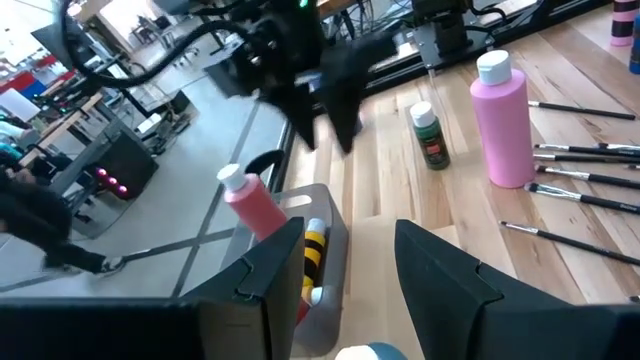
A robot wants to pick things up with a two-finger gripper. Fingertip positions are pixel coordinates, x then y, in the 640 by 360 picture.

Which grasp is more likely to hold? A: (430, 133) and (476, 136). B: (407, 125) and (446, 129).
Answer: B

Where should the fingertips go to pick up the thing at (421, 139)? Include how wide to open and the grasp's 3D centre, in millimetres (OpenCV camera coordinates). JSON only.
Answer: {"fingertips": [[407, 134], [447, 120]], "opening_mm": 53, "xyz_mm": [139, -73, 428]}

